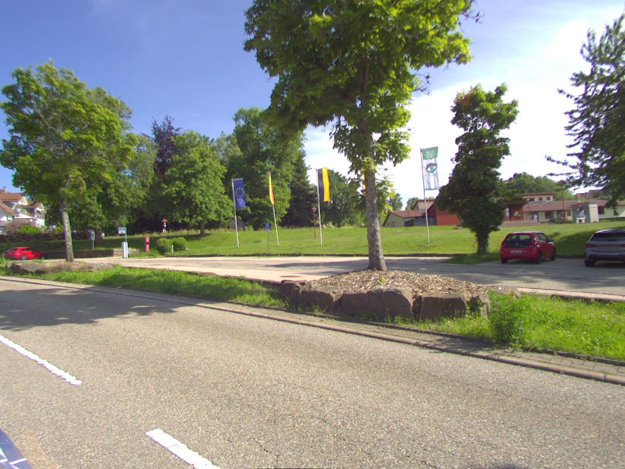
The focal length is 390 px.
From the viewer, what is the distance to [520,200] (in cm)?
2227

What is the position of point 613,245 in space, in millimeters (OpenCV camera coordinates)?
(11164, 399, 14975)

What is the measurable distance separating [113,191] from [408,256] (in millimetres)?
34368

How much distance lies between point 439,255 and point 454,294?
1997 cm

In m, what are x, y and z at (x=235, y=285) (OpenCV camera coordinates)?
(-2.09, 1.35, 10.54)

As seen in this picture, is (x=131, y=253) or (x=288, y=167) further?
(x=288, y=167)

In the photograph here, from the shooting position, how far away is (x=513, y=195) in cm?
2221

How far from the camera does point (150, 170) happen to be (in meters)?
49.7

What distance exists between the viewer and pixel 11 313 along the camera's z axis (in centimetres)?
801

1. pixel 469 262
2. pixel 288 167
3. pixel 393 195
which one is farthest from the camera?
pixel 288 167

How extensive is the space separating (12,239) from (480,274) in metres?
69.1

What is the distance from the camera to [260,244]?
42.4 m

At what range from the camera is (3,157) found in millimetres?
16496

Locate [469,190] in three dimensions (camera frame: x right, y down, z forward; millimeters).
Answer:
(8519, -2338, 21634)

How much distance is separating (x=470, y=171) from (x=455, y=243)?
342 inches

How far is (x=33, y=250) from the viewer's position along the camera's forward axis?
141 feet

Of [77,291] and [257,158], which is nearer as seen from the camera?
[77,291]

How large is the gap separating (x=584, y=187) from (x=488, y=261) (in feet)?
26.4

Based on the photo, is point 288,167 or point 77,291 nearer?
point 77,291

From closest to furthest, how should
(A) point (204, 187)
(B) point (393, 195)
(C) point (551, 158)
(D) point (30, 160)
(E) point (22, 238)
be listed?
(B) point (393, 195), (D) point (30, 160), (C) point (551, 158), (A) point (204, 187), (E) point (22, 238)

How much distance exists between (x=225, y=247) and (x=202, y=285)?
38842 millimetres

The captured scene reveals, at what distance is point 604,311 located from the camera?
6482 millimetres

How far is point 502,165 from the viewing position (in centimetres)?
2205
